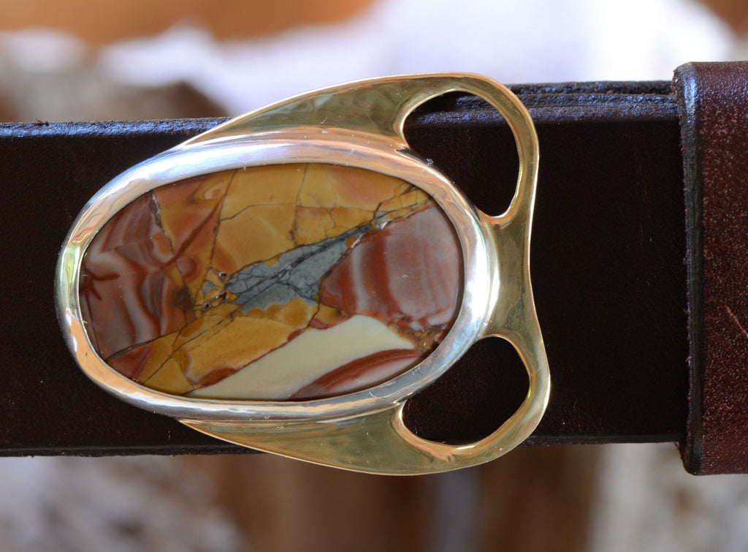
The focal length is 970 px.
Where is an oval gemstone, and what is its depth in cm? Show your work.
Location: (271, 283)
Edge pixels: (79, 298), (459, 268)
Apparent span = √((459 - 79)² + (298 - 268)²) = 381 px
Real span ≈ 4.2 cm
Distance = focal length × real span / apparent span = 970 × 4.2 / 381 = 10.7 cm
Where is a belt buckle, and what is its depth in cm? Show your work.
Location: (307, 280)
Edge pixels: (56, 292), (527, 265)
Apparent span = √((527 - 56)² + (292 - 265)²) = 472 px
Real span ≈ 5.3 cm
Distance = focal length × real span / apparent span = 970 × 5.3 / 472 = 10.9 cm
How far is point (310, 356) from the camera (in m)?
0.109
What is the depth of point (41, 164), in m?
0.115
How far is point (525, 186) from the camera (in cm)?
10.8
